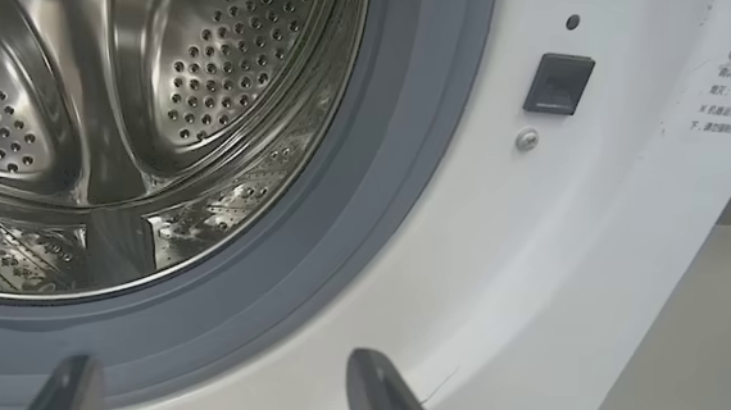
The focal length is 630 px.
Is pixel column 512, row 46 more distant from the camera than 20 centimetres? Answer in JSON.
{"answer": true}
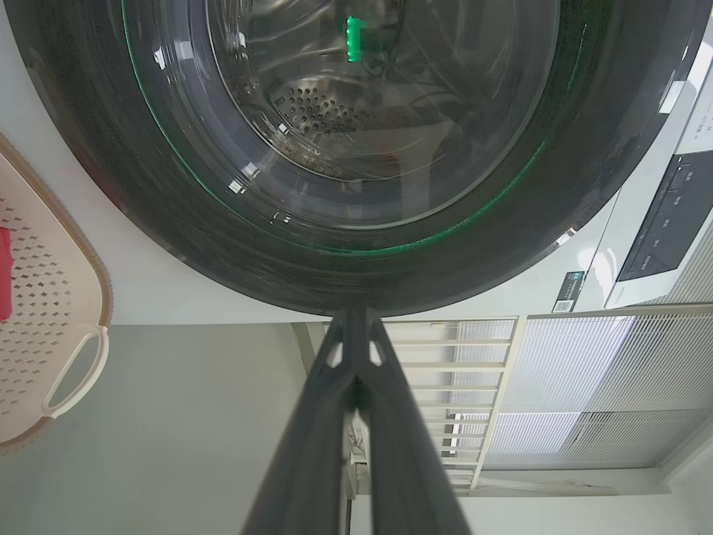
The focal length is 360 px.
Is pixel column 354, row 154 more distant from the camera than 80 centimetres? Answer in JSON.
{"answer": false}
